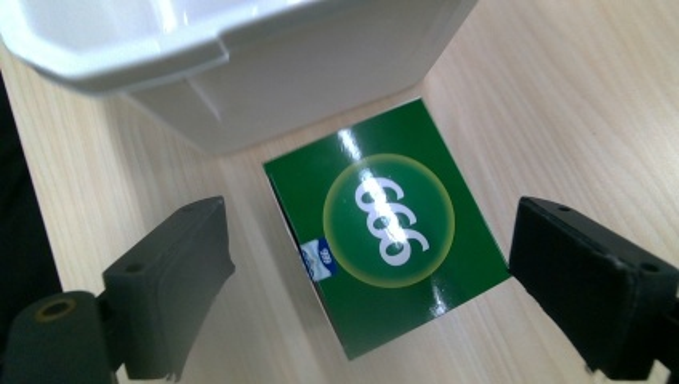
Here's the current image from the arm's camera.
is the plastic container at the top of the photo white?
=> yes, it's white
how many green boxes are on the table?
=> there's one green box.
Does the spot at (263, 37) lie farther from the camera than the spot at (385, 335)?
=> No
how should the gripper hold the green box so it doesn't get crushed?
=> gently, by opposite sides
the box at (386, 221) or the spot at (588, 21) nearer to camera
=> The box at (386, 221)
